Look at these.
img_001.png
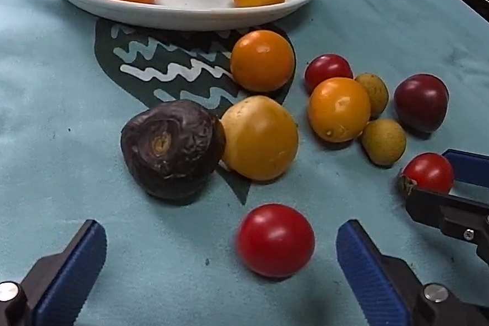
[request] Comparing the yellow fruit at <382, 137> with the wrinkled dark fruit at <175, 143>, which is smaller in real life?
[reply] The yellow fruit.
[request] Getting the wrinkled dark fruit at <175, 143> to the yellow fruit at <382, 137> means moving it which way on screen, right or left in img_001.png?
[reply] Right.
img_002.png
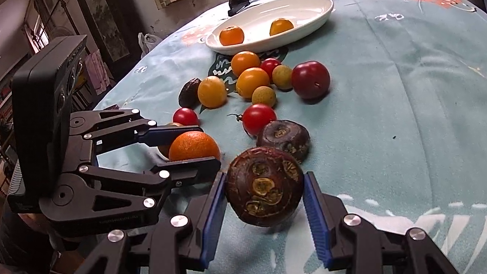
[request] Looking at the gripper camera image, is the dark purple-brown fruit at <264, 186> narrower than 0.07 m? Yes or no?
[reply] Yes.
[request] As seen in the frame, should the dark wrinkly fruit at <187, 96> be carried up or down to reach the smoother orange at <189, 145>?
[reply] Down.
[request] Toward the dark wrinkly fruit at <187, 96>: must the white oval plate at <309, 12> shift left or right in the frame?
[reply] Left.
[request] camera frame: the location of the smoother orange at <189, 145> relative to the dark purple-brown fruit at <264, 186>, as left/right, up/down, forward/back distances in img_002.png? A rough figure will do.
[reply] 0.06 m left / 0.01 m up / 0.07 m forward.
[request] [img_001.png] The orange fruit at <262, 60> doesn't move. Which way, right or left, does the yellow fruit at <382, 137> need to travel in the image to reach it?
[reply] Left.
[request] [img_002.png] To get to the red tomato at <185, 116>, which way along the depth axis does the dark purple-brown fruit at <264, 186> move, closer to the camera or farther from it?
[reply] Farther.
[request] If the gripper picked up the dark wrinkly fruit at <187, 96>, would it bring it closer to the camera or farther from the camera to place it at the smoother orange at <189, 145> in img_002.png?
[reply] Closer.
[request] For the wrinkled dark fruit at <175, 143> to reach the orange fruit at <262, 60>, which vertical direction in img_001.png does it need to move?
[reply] Up.
